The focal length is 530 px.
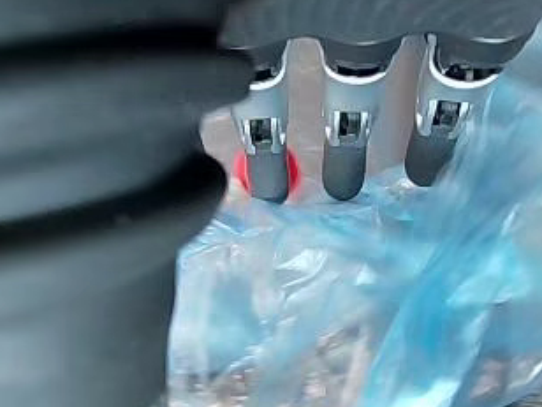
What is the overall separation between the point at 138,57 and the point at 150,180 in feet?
0.04

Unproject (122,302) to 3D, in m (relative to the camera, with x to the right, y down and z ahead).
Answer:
(-0.016, 0.011, 0.059)

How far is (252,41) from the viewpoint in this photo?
0.243 feet

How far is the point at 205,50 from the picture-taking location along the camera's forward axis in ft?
0.18

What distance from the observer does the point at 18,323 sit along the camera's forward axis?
5.3cm

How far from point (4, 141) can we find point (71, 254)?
0.039ft

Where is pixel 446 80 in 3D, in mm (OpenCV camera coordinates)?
(38, -27, 114)

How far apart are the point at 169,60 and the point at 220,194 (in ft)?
0.06

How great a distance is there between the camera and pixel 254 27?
71 mm

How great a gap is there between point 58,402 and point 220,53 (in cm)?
4.2

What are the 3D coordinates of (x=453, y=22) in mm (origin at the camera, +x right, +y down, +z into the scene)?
(26, -26, 75)

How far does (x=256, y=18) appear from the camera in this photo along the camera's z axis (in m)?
0.07

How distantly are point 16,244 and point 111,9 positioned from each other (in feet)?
0.07

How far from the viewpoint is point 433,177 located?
0.16 metres

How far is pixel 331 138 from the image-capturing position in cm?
14.5

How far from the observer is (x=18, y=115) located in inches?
1.78

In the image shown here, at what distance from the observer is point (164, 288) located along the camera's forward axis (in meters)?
0.06
